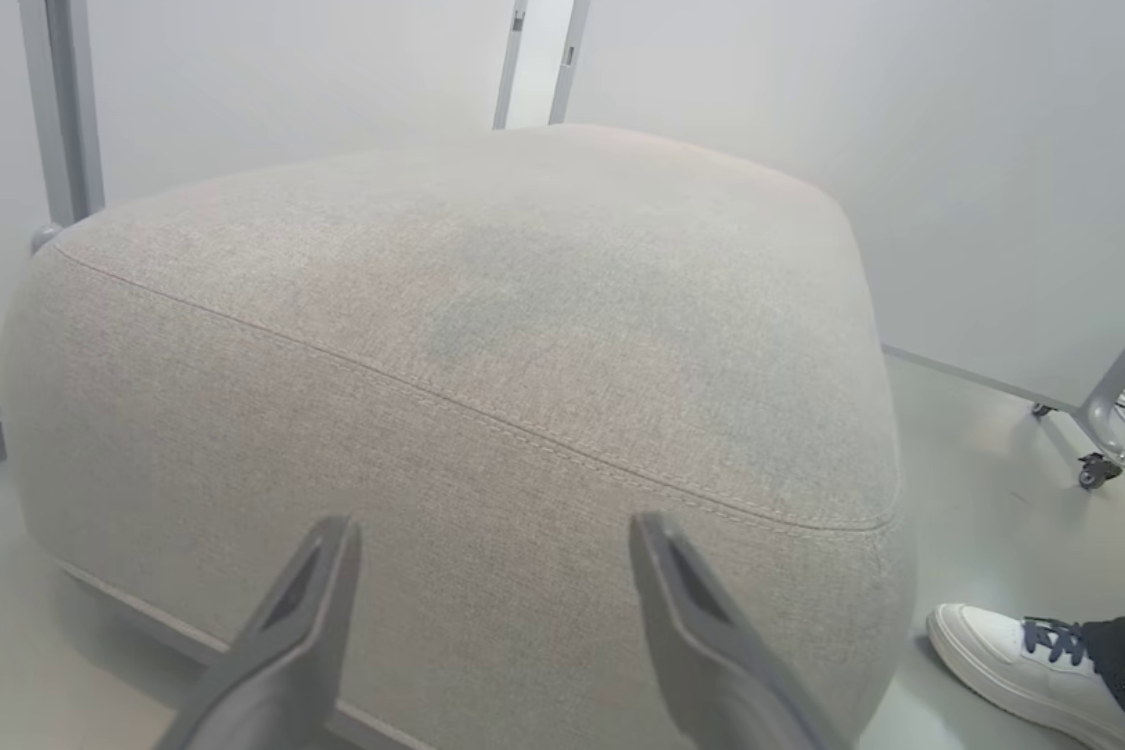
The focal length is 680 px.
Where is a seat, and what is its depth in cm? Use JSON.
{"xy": [478, 305], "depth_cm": 35.8}
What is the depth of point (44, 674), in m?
0.528
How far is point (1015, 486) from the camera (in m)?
1.126
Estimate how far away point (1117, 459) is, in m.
1.125
